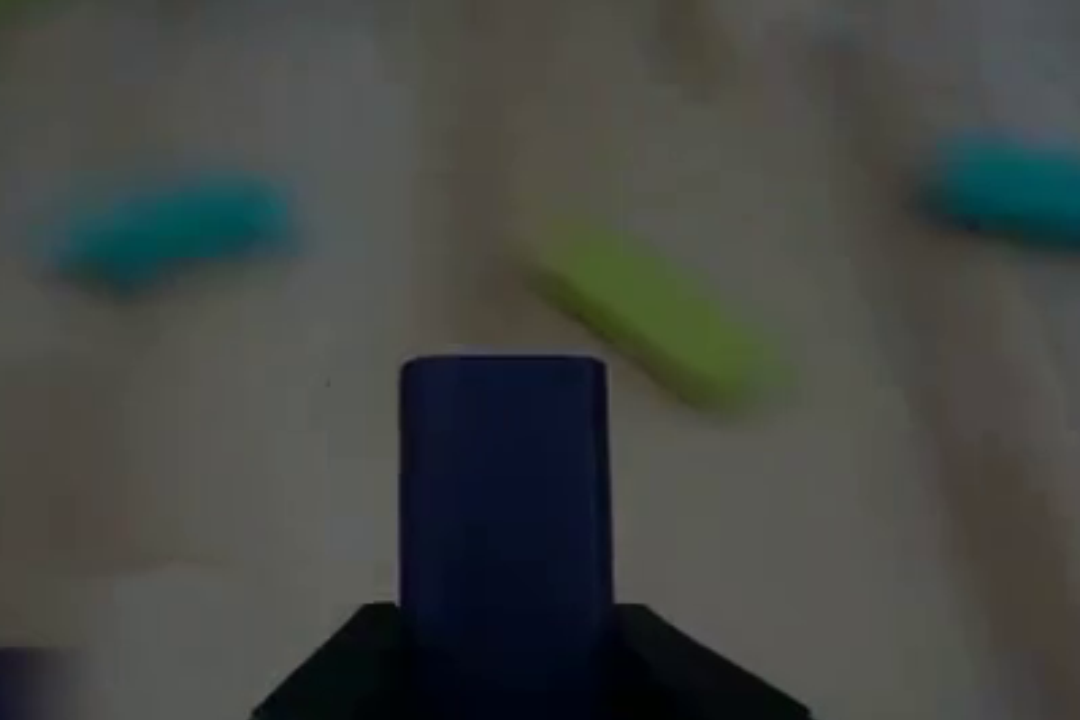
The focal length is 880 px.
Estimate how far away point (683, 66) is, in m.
0.31
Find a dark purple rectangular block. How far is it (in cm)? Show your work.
Location: (504, 580)
Edges: (411, 665), (611, 661)
Apparent size = sqrt((611 - 411)^2 + (665 - 661)^2) = 200 px
Actual size: about 2.1 cm
Distance from the camera = focal length * actual size / apparent size = 880 * 2.1 / 200 = 9.2 cm
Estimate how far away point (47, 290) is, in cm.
30.5
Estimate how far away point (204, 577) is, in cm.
25.4
